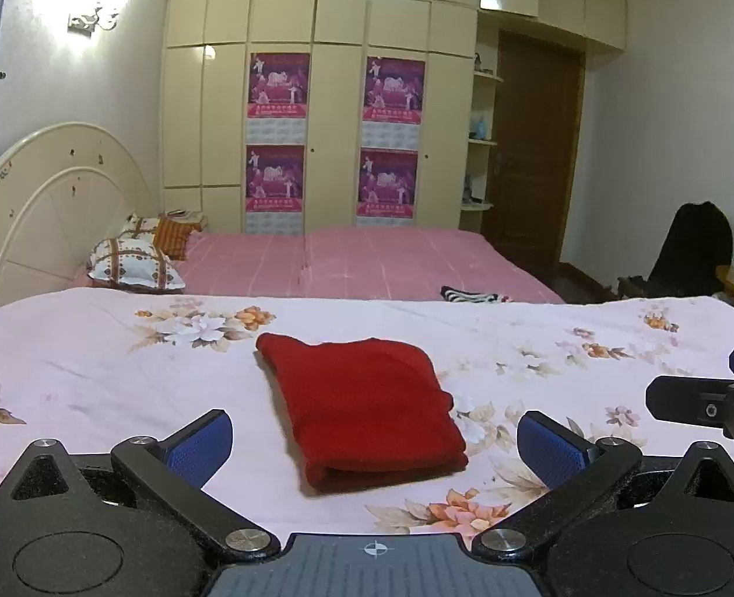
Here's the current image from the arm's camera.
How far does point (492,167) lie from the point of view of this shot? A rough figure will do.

Point (492,167) lies at roughly 11ft from the camera.

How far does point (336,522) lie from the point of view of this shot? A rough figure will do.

Point (336,522) lies at roughly 1ft from the camera.

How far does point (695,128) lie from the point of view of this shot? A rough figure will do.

Point (695,128) lies at roughly 7ft from the camera.

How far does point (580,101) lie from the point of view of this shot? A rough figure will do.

Point (580,101) lies at roughly 11ft from the camera.

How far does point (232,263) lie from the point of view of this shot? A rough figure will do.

Point (232,263) lies at roughly 6ft from the camera.

